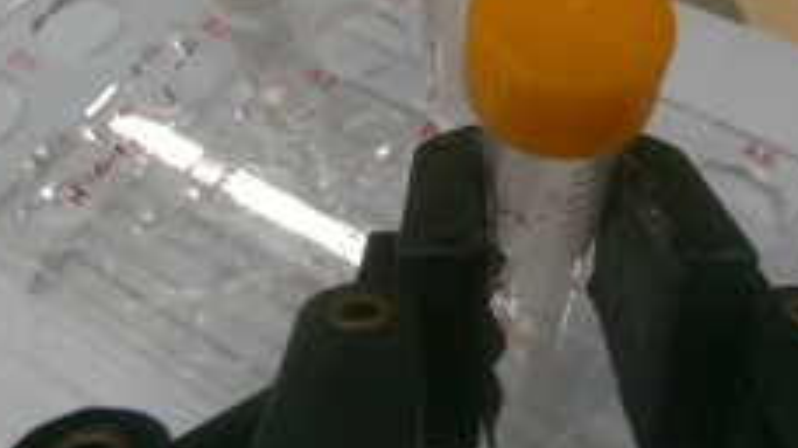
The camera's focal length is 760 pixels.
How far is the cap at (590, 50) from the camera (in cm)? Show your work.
True size ≈ 1.7 cm
Endpoints: (467, 50), (673, 50)
Apparent size = 673 − 467 = 206 px
Depth = focal length × true size ÷ apparent size = 760 × 1.7 ÷ 206 = 6.3 cm
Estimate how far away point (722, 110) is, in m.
0.223
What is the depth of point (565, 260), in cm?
9.5
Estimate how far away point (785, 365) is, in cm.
6.4
